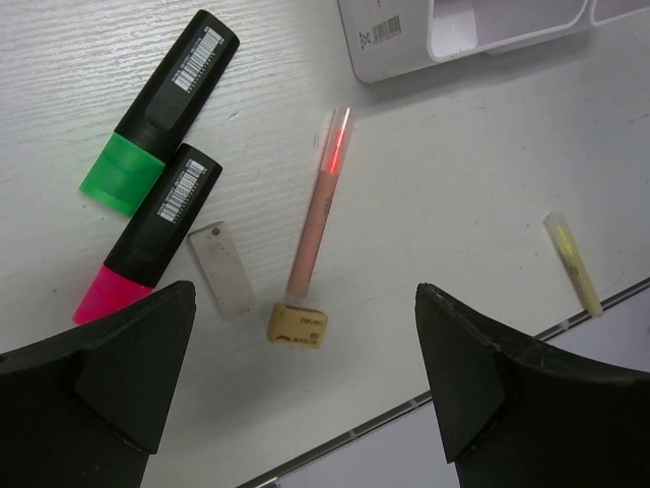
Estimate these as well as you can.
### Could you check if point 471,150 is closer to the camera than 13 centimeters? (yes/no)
no

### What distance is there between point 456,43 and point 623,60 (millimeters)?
166 millimeters

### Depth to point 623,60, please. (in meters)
0.310 meters

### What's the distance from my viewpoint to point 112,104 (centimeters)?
19.1 centimeters

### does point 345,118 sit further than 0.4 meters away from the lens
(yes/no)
no

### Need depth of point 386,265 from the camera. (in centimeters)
26.8 centimeters

